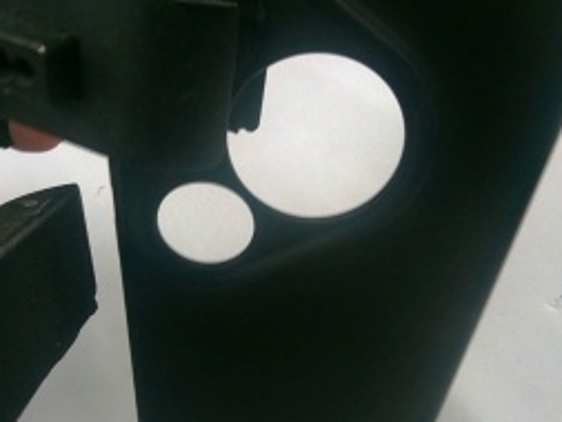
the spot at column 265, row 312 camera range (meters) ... 0.115
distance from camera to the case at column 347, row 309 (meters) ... 0.113
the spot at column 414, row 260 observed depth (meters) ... 0.108
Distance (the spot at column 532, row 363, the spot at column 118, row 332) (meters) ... 0.188
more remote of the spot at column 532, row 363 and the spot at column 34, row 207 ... spot at column 532, row 363
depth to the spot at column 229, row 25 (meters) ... 0.045
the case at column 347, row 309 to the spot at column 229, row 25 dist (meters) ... 0.082
